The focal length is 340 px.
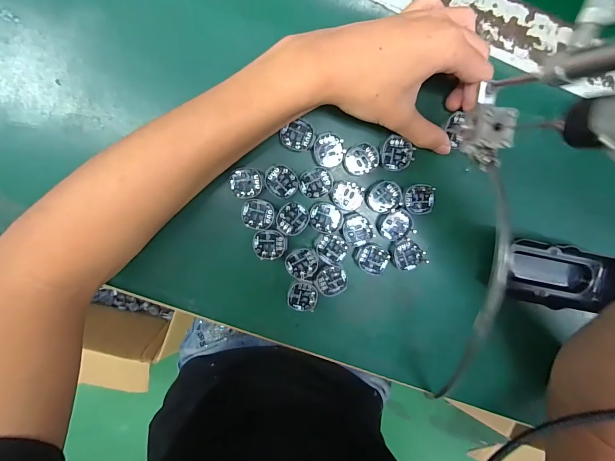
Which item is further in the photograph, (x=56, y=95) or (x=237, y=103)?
(x=56, y=95)

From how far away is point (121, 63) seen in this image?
0.870ft

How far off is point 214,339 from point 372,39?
44.4 cm

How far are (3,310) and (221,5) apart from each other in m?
0.254

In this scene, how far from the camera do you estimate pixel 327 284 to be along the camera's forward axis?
291 mm

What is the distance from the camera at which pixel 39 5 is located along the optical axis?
25.9cm

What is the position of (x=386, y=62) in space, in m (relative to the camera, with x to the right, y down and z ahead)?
(0.052, -0.111, 0.222)

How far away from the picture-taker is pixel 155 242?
0.288 meters

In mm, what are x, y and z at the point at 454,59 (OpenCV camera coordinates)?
(98, -114, 224)

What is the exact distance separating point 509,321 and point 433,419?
3.269ft

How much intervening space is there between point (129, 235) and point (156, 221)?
0.022 m

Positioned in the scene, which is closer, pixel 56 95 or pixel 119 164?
pixel 119 164

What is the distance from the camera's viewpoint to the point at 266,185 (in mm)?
277

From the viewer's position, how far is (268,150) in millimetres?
273

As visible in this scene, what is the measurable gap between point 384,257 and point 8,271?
0.265 m

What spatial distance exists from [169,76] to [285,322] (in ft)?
0.748

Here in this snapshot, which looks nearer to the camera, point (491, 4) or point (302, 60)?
point (302, 60)

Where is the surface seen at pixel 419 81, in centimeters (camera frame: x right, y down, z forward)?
(7.8, -10.3, 23.3)

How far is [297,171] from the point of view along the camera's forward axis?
0.277 m

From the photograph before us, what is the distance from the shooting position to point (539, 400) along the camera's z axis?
31.2cm

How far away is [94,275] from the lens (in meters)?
0.234
